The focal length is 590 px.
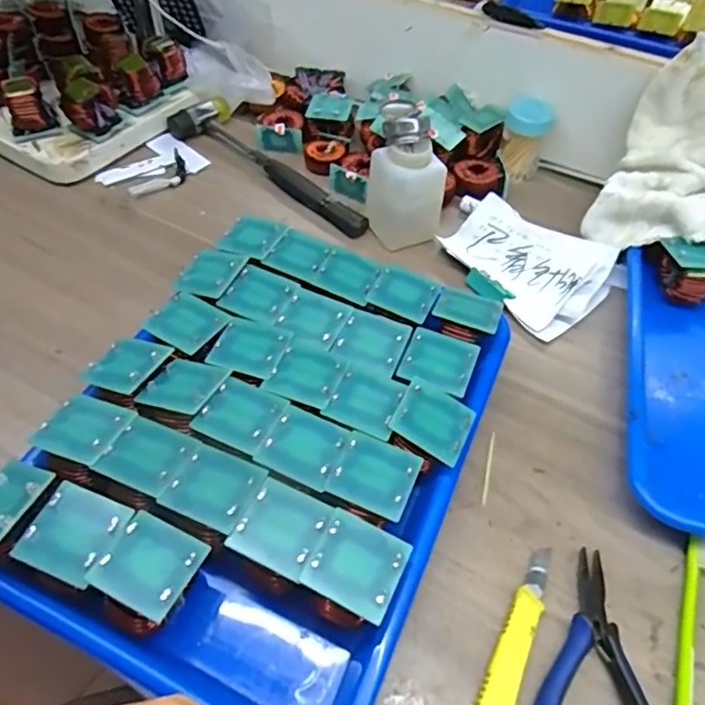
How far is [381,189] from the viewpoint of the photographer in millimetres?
526

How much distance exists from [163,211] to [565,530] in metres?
0.458

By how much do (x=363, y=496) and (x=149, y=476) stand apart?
4.89 inches

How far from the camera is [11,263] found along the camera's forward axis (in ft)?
1.725

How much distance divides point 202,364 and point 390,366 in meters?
0.129

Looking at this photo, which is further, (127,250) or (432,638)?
(127,250)

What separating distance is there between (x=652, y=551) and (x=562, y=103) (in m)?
0.445

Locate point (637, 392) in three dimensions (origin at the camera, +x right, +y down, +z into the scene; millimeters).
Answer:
(205, 28, 424)

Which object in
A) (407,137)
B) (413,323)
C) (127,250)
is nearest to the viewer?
(413,323)

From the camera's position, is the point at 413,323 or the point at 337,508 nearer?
the point at 337,508

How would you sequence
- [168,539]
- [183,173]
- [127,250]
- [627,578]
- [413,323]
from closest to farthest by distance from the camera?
[168,539] < [627,578] < [413,323] < [127,250] < [183,173]

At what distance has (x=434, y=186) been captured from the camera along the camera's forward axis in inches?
20.20

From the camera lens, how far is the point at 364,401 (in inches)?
15.16

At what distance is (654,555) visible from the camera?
376 millimetres

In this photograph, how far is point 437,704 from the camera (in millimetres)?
320

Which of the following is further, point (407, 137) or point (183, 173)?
point (183, 173)

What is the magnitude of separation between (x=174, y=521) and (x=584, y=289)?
0.367 m

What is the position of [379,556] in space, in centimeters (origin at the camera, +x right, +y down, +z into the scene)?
(1.5, 10.9, 31.9)

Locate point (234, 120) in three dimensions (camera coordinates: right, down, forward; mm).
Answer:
(-139, -274, 677)

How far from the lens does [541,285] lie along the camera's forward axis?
20.10 inches

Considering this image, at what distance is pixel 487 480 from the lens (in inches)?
15.87

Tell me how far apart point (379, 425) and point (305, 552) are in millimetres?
93

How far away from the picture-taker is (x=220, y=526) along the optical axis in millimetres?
326
